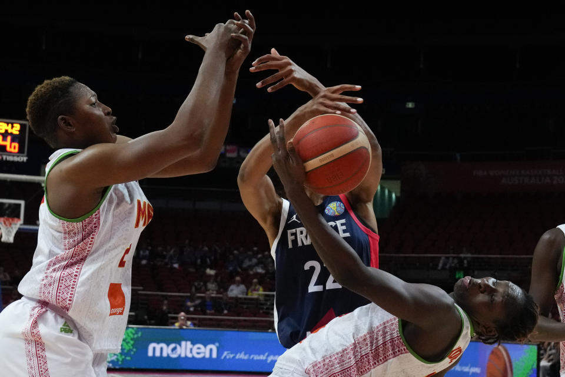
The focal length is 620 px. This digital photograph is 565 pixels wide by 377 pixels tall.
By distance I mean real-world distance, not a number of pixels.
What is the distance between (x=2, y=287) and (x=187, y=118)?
13.8 m

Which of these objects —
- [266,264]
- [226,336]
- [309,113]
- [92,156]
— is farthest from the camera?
[266,264]

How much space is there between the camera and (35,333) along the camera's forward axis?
2309 mm

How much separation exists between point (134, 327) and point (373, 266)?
349 inches

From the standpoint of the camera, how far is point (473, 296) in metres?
2.50

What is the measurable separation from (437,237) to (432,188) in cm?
279

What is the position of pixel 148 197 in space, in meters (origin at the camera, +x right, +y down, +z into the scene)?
(-4.55, 0.29, 21.25)

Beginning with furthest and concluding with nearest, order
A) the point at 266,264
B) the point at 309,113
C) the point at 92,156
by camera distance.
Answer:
1. the point at 266,264
2. the point at 309,113
3. the point at 92,156

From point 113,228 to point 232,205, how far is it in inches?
794

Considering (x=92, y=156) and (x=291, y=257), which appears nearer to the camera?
(x=92, y=156)

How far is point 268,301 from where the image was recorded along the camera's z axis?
1538cm

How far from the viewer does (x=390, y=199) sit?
22.1m

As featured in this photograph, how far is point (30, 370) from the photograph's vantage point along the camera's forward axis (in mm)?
2283

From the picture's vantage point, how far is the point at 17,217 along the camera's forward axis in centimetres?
1227

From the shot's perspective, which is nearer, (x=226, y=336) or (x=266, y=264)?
(x=226, y=336)

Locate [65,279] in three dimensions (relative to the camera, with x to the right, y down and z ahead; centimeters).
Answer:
(-82, 34, 234)

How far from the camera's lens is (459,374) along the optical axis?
9.73 metres

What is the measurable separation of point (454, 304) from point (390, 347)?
0.31 metres

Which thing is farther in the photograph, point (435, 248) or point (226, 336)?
point (435, 248)

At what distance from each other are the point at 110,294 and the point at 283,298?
1.06 meters

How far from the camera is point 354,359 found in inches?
98.6

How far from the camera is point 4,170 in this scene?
17.5 m

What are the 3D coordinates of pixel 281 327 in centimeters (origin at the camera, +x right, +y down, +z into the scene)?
(0, 71, 320)
